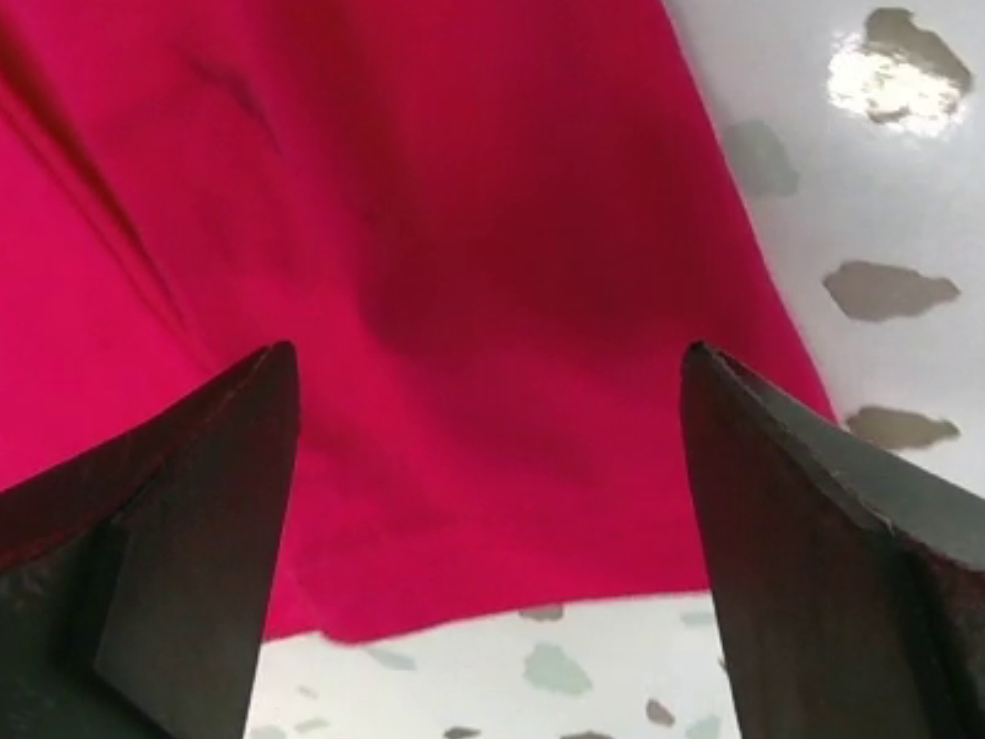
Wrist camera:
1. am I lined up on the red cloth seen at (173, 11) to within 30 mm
Nope.
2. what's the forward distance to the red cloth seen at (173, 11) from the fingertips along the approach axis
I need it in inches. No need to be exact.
About 2 in.
